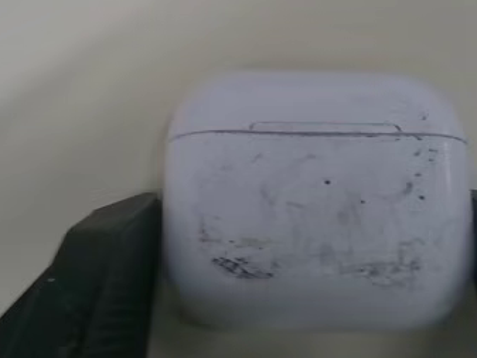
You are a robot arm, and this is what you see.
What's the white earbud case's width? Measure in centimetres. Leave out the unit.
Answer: 4.8
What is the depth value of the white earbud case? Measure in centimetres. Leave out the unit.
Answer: 8.2
